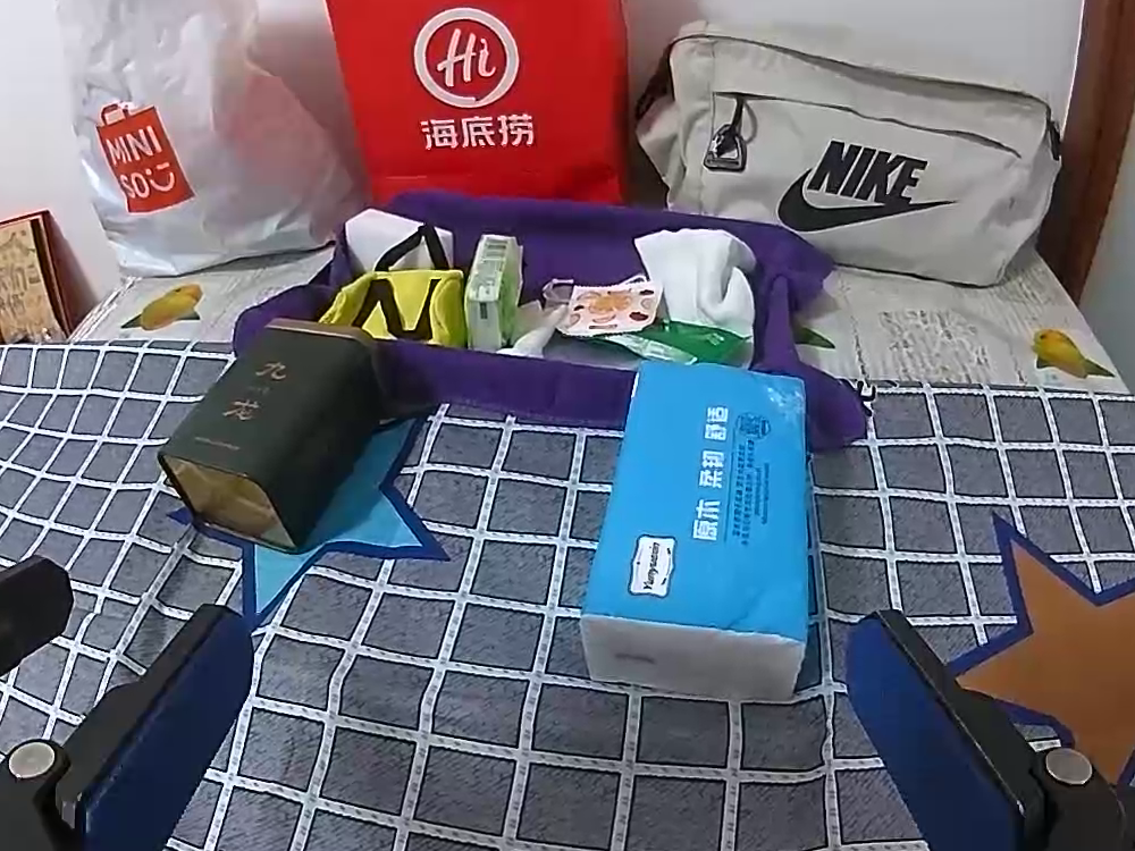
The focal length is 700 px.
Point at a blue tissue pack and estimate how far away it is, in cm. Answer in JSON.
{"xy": [696, 583], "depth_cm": 25.8}
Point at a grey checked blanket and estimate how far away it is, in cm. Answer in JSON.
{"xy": [437, 850], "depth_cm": 23.8}
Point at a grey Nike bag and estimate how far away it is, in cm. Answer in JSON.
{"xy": [898, 169], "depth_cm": 46.9}
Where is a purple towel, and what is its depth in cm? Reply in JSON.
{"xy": [570, 241], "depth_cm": 55.7}
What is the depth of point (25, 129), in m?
0.687
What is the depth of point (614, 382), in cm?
38.7
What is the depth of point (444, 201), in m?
0.577
